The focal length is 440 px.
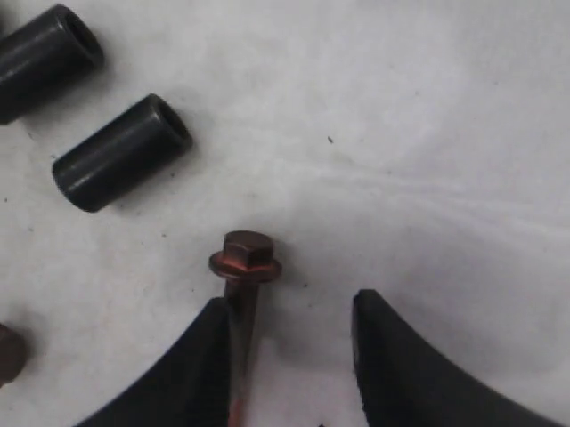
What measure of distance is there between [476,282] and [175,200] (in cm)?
9.0

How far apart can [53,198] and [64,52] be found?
0.043m

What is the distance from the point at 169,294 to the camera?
0.130 m

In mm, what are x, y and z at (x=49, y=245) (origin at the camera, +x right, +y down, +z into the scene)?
(-71, 15, 130)

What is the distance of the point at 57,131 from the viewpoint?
125 mm

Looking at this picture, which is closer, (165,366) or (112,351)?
(165,366)

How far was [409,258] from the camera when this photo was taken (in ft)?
0.411

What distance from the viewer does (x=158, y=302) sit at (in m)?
0.131

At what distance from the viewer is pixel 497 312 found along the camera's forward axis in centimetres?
12.6

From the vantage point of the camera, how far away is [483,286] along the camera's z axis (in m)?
0.125

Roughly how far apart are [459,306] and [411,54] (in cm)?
7.2

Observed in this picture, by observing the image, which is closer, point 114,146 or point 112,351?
point 114,146

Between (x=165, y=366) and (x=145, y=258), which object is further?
(x=145, y=258)

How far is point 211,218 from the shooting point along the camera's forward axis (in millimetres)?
126

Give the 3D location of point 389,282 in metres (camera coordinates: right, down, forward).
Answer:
(0.029, 0.026, 0.127)

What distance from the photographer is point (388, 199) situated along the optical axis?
123 mm

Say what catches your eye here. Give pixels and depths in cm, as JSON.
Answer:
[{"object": "sleeve", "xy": [123, 153], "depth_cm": 10.9}, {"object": "bolt", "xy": [247, 260], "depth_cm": 11.3}]

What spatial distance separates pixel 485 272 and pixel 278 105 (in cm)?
7.6
